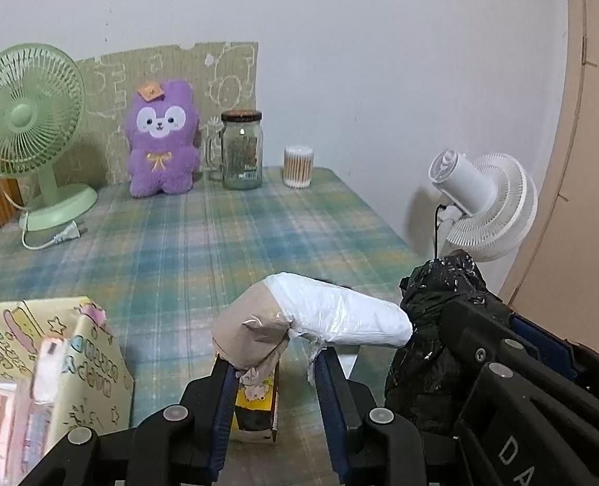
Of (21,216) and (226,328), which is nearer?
(226,328)

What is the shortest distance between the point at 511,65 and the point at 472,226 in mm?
559

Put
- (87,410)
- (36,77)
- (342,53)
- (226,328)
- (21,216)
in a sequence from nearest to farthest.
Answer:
1. (226,328)
2. (87,410)
3. (36,77)
4. (21,216)
5. (342,53)

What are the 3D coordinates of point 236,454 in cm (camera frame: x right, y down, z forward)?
(-4.2, 14.7, 18.5)

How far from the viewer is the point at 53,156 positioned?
388 mm

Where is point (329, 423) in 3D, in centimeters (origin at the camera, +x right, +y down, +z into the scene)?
(1.0, 5.1, 8.1)

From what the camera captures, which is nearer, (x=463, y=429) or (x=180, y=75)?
(x=463, y=429)

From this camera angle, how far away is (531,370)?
68 mm

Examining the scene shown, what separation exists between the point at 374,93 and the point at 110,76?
56.6 centimetres

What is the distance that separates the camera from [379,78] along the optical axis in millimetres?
656

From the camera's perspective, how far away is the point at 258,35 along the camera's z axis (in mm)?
542

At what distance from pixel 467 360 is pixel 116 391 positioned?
0.209 metres

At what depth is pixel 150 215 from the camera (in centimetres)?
47.8

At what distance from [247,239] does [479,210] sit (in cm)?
55.9

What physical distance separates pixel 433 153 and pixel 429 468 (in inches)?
34.07

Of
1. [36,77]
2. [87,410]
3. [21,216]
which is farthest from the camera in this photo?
[21,216]

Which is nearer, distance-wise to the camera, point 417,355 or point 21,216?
point 417,355

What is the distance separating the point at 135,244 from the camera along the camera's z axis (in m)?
0.402

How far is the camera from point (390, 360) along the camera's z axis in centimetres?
27.1

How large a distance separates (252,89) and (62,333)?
0.575 metres

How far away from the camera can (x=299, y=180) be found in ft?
1.971

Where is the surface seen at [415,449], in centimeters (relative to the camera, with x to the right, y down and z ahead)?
(2.8, 4.7, 6.0)

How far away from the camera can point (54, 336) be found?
6.60 inches
